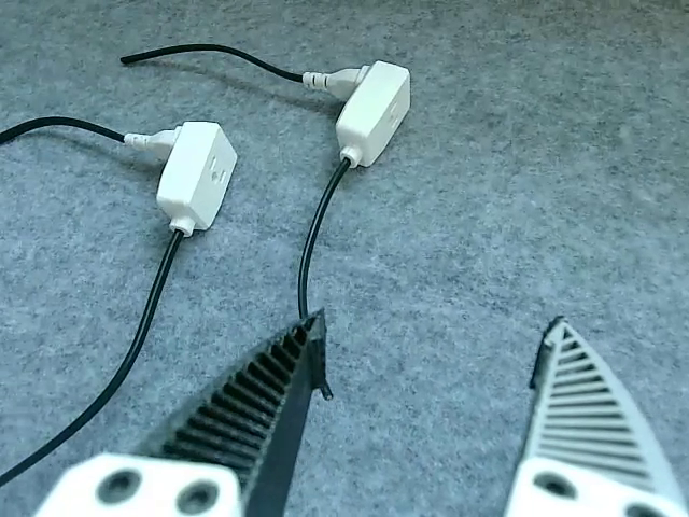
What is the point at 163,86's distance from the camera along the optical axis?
0.981 ft

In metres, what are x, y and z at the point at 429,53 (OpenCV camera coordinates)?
(0.051, -0.124, 0.294)

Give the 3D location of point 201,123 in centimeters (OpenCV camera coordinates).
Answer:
(-7.0, -6.7, 24.1)

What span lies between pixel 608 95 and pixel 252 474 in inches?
10.90

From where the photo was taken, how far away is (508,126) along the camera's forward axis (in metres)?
0.263

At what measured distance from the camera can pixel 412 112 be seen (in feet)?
0.896

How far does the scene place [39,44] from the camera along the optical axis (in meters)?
0.327

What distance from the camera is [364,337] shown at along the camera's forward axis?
8.38 inches

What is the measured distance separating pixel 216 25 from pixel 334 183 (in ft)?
0.540

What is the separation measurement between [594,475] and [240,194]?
0.215 m

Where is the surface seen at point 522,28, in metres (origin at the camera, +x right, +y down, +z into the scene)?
(0.109, -0.140, 0.298)

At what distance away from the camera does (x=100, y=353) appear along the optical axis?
0.219m

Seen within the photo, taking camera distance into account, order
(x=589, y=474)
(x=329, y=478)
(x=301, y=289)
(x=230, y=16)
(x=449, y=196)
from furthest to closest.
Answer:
(x=230, y=16) → (x=449, y=196) → (x=301, y=289) → (x=329, y=478) → (x=589, y=474)

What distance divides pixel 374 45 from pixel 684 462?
0.263m

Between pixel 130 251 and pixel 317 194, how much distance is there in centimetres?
9.8

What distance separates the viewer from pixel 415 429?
19.4 cm

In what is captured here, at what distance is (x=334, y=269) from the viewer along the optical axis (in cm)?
23.0

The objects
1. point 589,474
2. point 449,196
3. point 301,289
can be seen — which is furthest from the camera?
point 449,196

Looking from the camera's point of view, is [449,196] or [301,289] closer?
[301,289]

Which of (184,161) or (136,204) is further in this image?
(136,204)

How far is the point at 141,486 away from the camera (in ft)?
0.242

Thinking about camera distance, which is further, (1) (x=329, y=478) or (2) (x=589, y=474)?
(1) (x=329, y=478)

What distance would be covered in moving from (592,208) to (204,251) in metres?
0.190
